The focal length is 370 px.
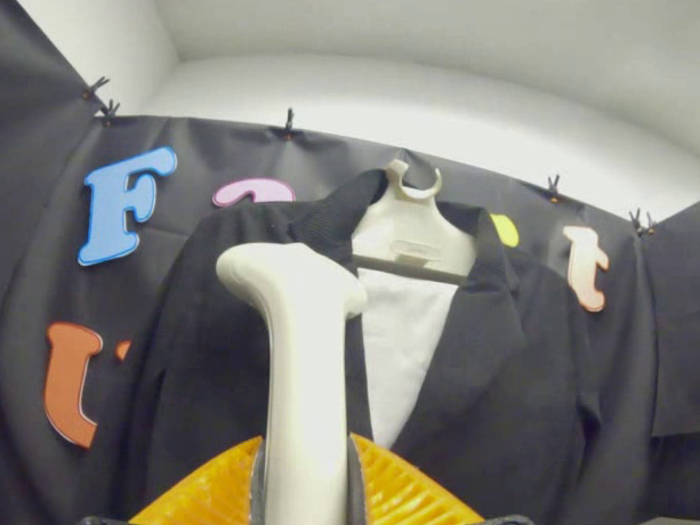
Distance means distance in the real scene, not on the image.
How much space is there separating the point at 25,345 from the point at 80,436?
0.852 ft

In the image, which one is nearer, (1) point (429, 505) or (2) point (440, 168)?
(1) point (429, 505)

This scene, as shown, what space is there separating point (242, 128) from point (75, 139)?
1.520 ft

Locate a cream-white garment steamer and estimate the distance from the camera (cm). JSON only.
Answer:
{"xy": [303, 388], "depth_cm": 12.5}

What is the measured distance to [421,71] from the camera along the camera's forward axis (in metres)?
1.42

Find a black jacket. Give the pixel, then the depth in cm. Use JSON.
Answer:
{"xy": [520, 388], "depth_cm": 27.0}

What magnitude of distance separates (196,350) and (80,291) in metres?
0.67

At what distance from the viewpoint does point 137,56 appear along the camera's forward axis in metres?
1.32

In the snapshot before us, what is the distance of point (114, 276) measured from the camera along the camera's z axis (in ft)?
2.33

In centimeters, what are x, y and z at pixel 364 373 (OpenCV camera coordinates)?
(1.2, 9.2, 25.9)

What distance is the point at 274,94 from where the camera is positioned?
134.6 cm

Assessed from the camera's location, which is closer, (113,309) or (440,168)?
(113,309)

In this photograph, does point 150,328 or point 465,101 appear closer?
point 150,328

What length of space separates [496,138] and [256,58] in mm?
1186

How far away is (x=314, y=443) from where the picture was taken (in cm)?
10.9

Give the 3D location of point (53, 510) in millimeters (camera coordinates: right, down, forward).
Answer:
(-674, 640, 448)

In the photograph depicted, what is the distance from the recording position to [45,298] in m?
0.62

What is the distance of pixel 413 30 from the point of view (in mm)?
1384

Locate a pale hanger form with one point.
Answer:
(411, 228)

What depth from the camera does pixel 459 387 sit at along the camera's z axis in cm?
24.7
